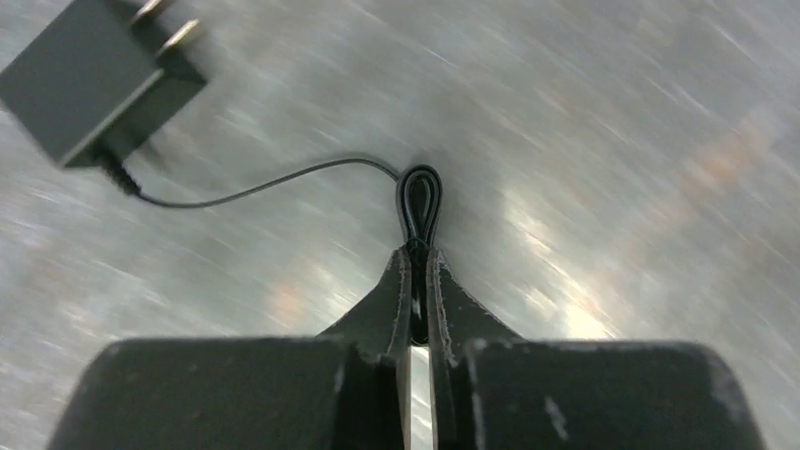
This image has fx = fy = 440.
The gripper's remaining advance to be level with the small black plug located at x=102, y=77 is 3.5 cm.
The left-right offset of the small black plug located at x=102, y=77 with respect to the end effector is 9.9 cm left.
